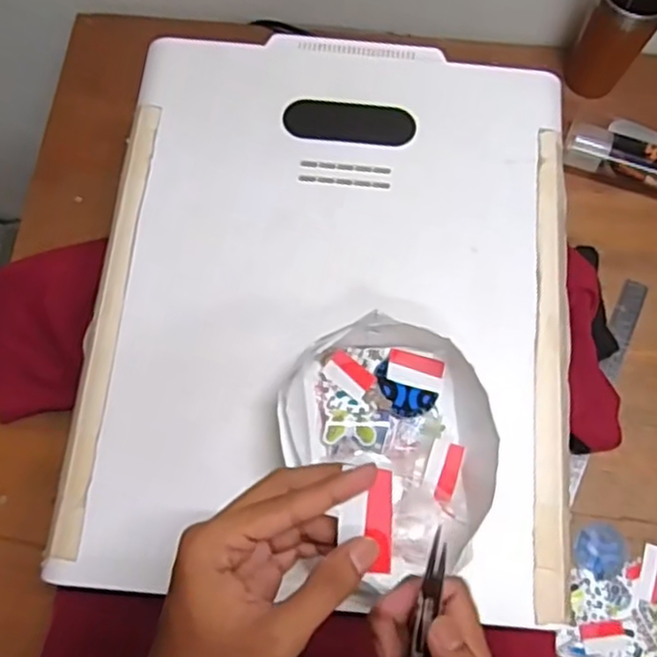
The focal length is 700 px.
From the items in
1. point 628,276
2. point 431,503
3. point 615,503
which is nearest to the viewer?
point 431,503

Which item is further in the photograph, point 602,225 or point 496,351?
point 602,225

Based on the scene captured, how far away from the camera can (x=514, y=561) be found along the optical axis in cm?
53.3

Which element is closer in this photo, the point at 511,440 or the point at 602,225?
the point at 511,440

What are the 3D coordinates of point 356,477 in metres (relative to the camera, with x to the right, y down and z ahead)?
(0.014, 0.076, 0.352)

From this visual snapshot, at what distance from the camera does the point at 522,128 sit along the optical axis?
649 millimetres

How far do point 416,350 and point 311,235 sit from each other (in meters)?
0.141

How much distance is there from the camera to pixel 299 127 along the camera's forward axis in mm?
645

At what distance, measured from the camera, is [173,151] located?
63.6 centimetres

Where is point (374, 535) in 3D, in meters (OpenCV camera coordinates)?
(0.024, 0.107, 0.357)

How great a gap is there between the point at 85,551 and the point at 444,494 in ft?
0.908

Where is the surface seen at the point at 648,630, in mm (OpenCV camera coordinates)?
(310, 292, 673)

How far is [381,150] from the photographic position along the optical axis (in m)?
0.640

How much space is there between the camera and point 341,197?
2.064 feet

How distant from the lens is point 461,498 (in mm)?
543

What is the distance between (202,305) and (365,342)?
0.474ft

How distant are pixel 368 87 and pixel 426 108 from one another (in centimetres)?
5.9

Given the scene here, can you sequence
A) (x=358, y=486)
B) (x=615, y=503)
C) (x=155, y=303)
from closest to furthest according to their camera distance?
(x=358, y=486), (x=155, y=303), (x=615, y=503)

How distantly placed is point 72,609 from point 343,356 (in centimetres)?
31.6

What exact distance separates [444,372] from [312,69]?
31.7cm

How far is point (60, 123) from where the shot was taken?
2.760 feet

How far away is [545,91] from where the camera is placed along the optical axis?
66.5cm

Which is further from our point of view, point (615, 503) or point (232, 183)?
point (615, 503)
